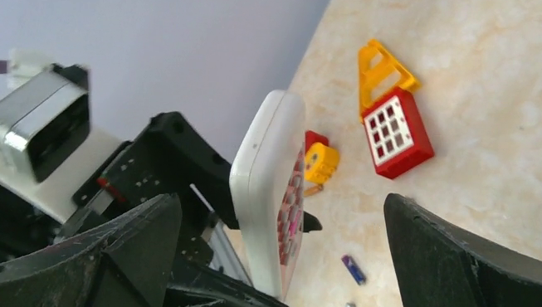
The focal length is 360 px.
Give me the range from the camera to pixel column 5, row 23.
57 cm.

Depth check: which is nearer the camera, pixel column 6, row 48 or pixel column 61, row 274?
Pixel column 61, row 274.

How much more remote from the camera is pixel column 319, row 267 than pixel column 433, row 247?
41 cm.

